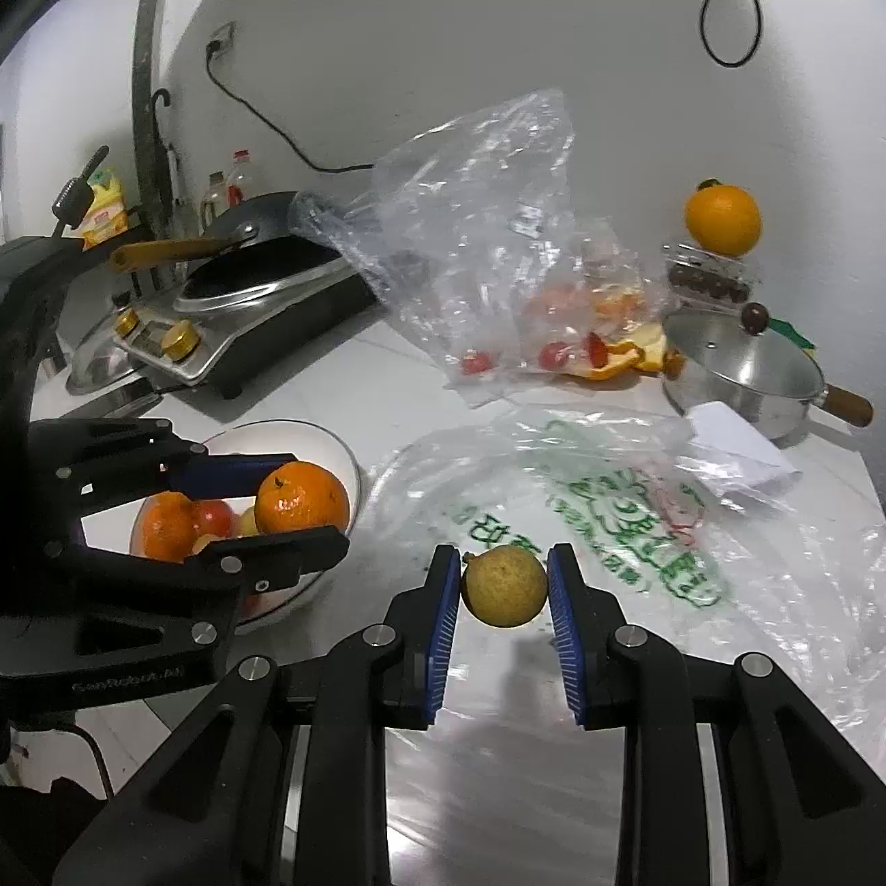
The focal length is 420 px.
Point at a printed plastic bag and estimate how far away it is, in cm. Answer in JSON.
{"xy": [618, 518], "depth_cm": 26.9}
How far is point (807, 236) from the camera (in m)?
0.427
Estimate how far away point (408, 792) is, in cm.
13.6
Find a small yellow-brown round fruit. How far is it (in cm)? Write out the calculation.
Location: (506, 585)
Edges: (504, 544), (504, 628)
Size in pixels = 628 - 544 = 84 px
True size ≈ 2.4 cm
Depth = focal length × true size / size in pixels = 420 × 2.4 / 84 = 12.0 cm
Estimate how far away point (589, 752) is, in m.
0.154
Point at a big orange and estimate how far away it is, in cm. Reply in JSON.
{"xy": [724, 219], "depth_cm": 37.4}
